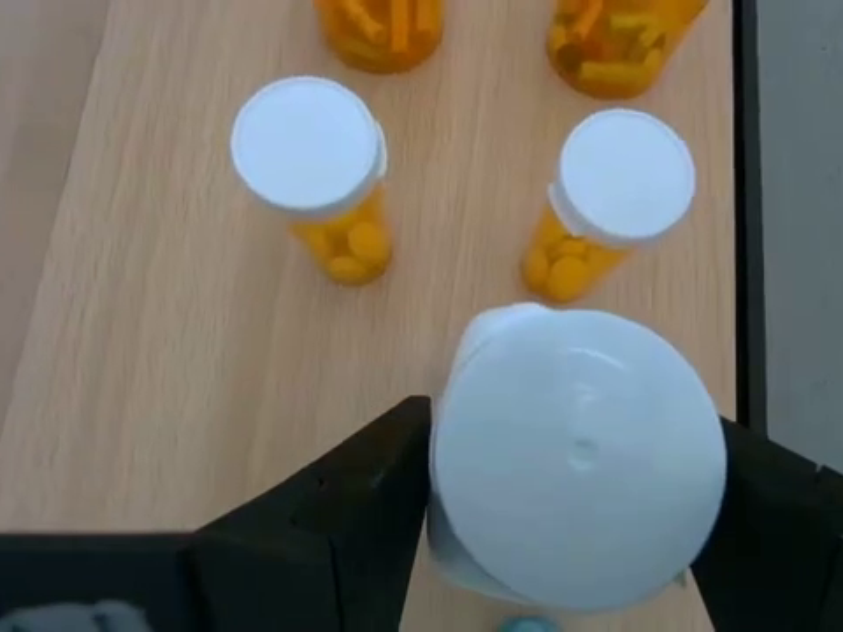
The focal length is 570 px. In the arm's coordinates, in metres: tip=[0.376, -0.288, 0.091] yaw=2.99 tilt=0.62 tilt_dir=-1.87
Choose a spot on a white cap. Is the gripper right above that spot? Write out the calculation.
White cap: pixel (575, 460)
Going straight down, the gripper lands at: (540, 414)
Gap right in the image ≈ -0.002 m
Gap up in the image ≈ -0.008 m
Image right, in the arm's axes = (cos(yaw), sin(yaw)) = (cos(2.99), sin(2.99)) = (-0.989, 0.151)
Image up, in the arm's axes = (-sin(yaw), cos(yaw)) = (-0.151, -0.989)
Move = gap right × image right + gap up × image up = -0.002 × (-0.989, 0.151) + (-0.008) × (-0.151, -0.989) = (0.003, 0.008) m
Target = tip + move = (0.376, -0.288) + (0.003, 0.008) = (0.379, -0.280) m
Distance to move = √(0.003² + 0.008²) = 0.009 m
Lined up (within 0.02 m)? 0.009 < 0.02, so yes
